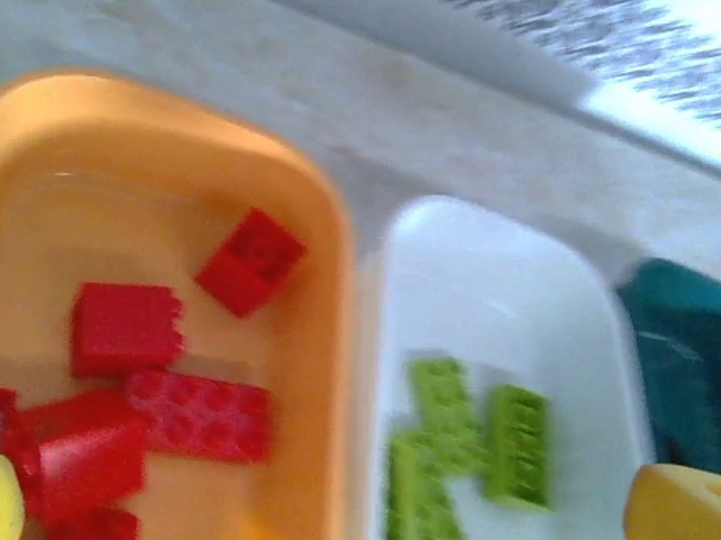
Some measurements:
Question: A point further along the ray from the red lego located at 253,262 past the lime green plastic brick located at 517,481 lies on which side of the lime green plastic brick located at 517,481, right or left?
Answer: Right.

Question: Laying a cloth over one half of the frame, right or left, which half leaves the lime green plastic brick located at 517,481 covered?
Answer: Right.

